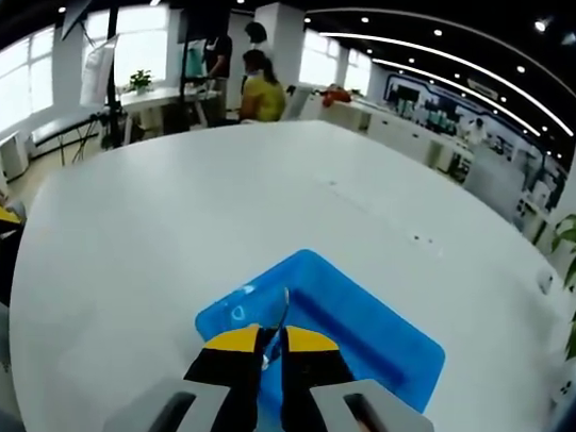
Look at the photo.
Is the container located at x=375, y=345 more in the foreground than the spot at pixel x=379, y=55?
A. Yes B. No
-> A. Yes
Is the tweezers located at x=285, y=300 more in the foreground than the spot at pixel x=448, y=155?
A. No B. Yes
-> B. Yes
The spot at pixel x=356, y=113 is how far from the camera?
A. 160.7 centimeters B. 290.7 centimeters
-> B. 290.7 centimeters
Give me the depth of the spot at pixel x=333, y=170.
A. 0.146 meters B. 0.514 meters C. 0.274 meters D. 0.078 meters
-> B. 0.514 meters
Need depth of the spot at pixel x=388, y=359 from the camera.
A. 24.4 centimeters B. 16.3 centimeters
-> B. 16.3 centimeters
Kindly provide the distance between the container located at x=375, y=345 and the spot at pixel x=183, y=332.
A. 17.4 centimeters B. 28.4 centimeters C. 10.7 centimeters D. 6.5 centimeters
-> A. 17.4 centimeters
